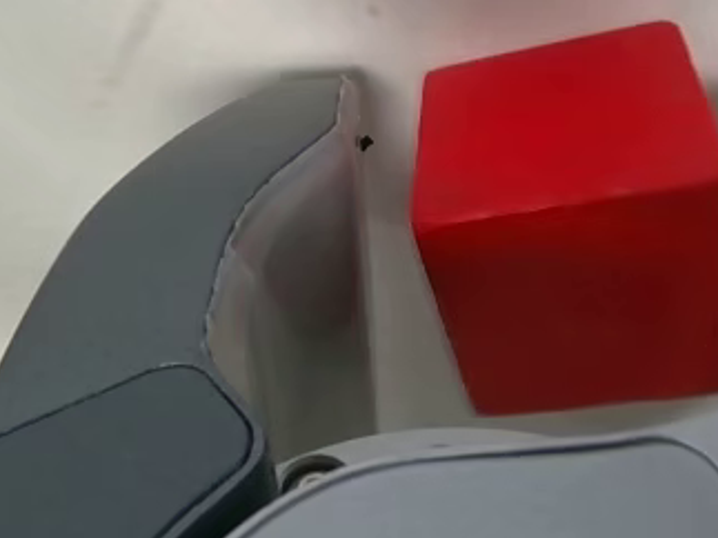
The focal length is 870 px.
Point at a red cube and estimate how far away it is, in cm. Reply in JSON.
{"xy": [576, 216], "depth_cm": 10.5}
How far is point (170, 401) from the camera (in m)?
0.073
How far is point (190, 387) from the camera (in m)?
0.074
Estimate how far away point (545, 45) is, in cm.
13.8
